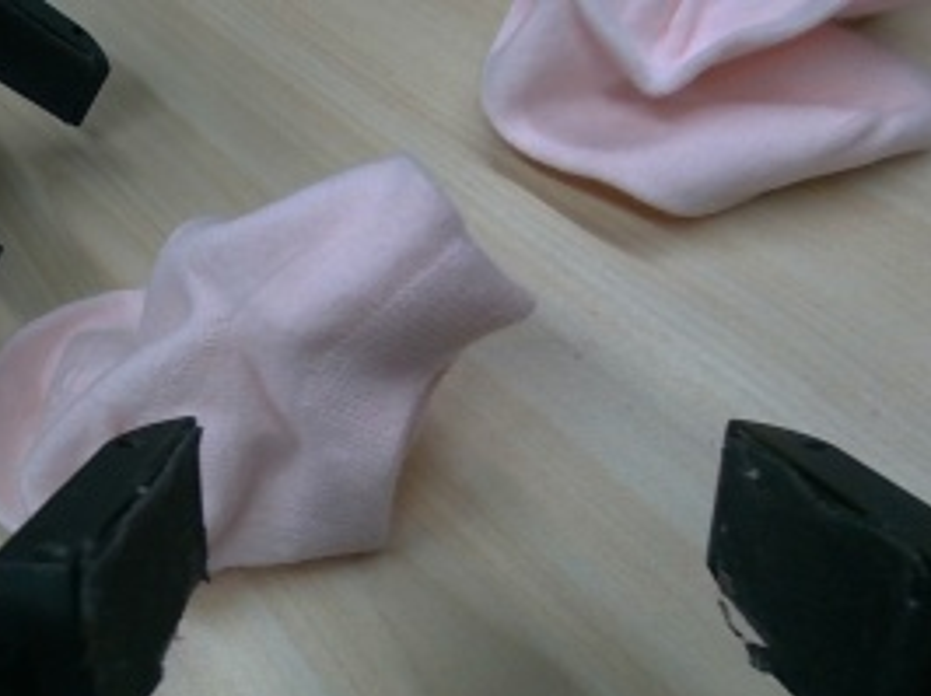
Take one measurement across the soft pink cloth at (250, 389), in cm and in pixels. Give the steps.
Actual size ≈ 6.4 cm
Edge pixels: (162, 252), (353, 549)
Size in pixels = √((353 − 162)² + (549 − 252)²) = 353 px
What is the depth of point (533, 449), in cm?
14.9
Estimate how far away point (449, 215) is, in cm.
11.5
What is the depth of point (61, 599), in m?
0.06
